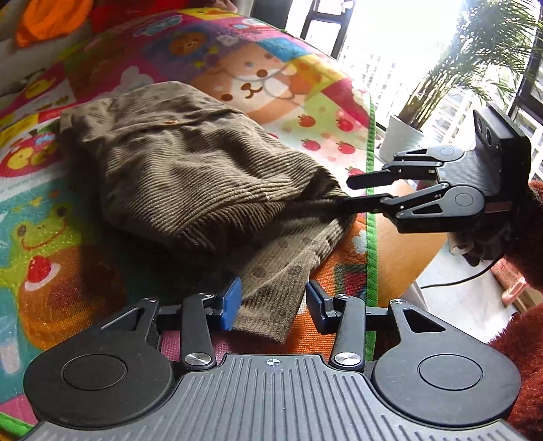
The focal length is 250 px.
Which has the lower depth value, the point at (190, 176) or the colourful cartoon play mat at (258, 71)? the point at (190, 176)
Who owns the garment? Can't tell from the photo.
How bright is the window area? Very bright, overexposed.
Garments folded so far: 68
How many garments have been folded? 68 garments
Next, the distance between the point at (190, 176) and the potted plant at (404, 139). (in metres) 1.856 metres
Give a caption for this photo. Robot grippers work with a folded dark garment on a colourful cartoon-patterned cloth.
What's the extra depth of the potted plant at (404, 139) beyond point (417, 204)? (in metres) 1.406 metres
